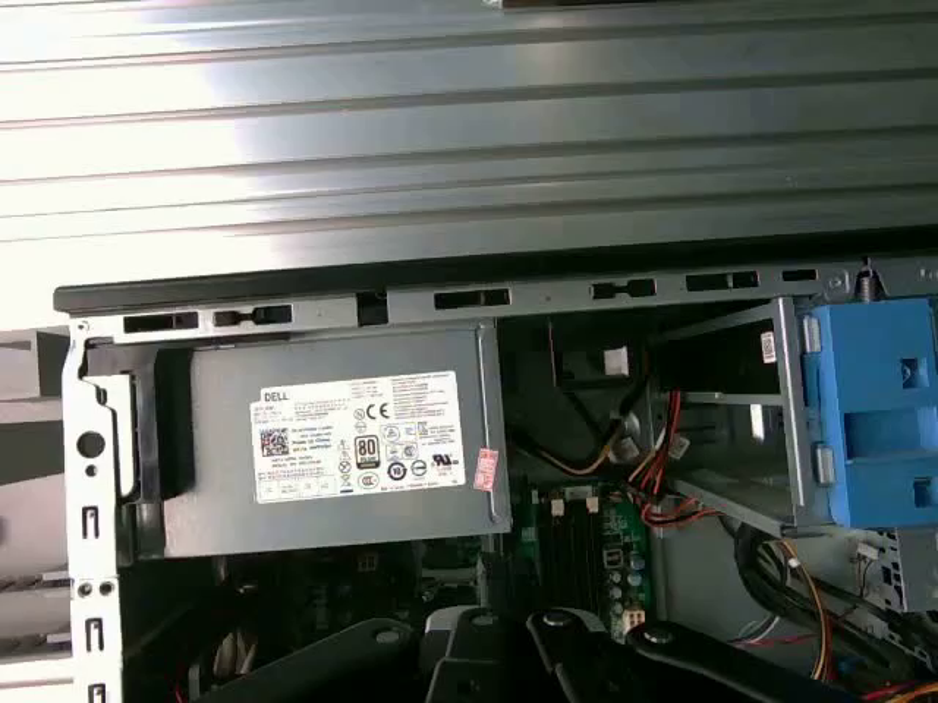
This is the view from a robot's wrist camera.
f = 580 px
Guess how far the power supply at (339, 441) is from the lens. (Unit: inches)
Around 8.5 in.
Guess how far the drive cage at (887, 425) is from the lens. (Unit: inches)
Around 8.3 in.
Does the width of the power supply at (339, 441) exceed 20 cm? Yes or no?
No.
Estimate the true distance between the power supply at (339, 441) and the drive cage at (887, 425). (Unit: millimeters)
Around 202 mm.
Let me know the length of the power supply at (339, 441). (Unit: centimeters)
Around 11.4 cm.
